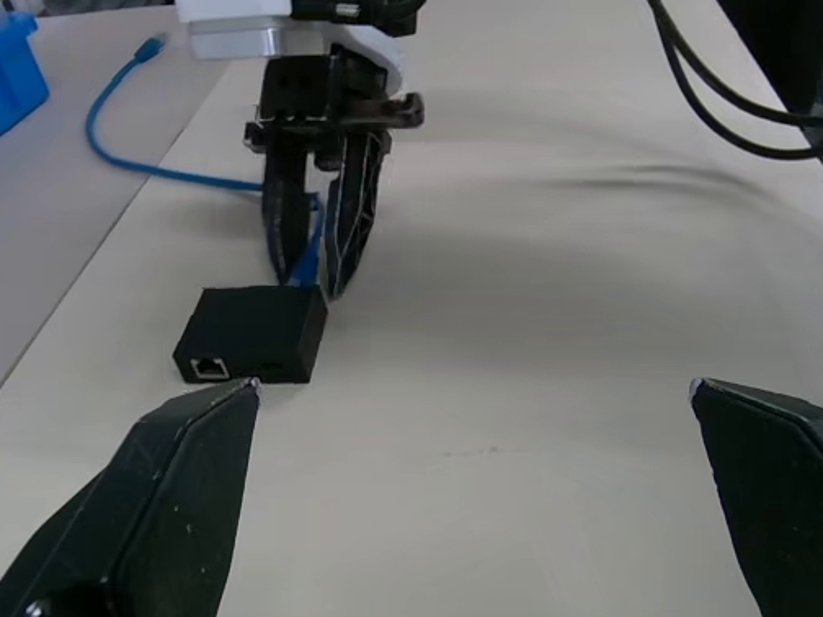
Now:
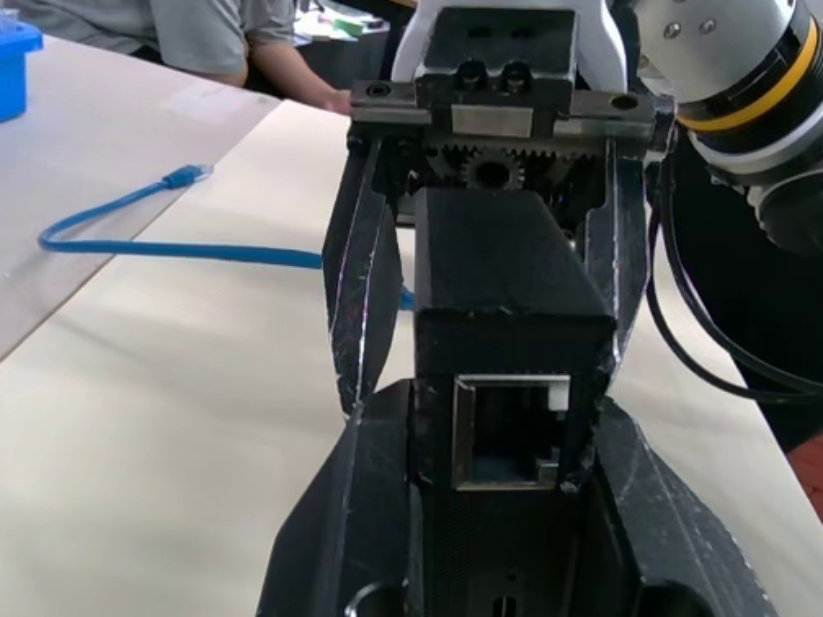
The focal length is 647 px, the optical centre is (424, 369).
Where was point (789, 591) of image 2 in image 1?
out of view
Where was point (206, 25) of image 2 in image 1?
out of view
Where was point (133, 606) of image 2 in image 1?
hidden
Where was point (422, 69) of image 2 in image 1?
moved
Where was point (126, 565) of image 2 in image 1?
hidden
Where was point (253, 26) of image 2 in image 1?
out of view
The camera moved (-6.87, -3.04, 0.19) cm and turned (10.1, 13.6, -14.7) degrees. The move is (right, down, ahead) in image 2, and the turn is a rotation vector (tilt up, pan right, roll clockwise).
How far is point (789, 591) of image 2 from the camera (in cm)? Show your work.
Same point in image 1: out of view, so can't triangulate
Estimated depth ≈ 28.5 cm
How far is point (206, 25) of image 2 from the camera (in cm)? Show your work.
Same point in image 1: out of view, so can't triangulate
Estimated depth ≈ 109.0 cm
